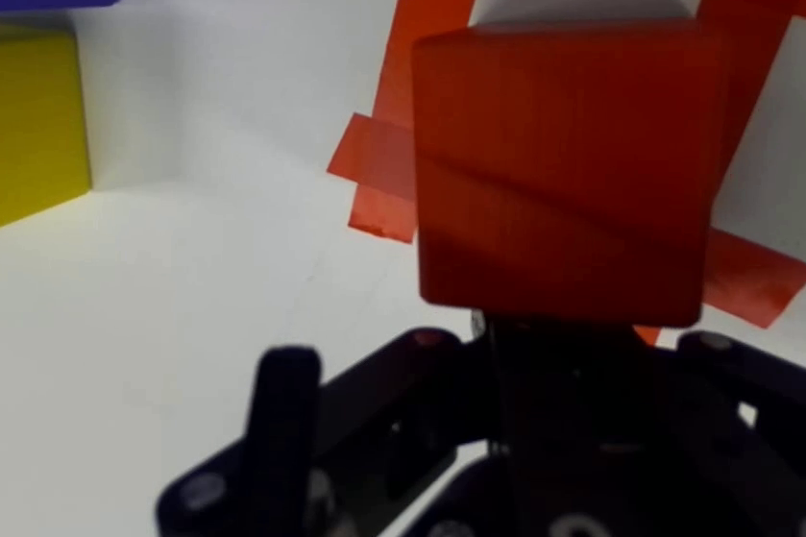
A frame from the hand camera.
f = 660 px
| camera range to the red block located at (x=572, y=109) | 10.5 cm |
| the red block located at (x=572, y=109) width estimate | 4.9 cm |
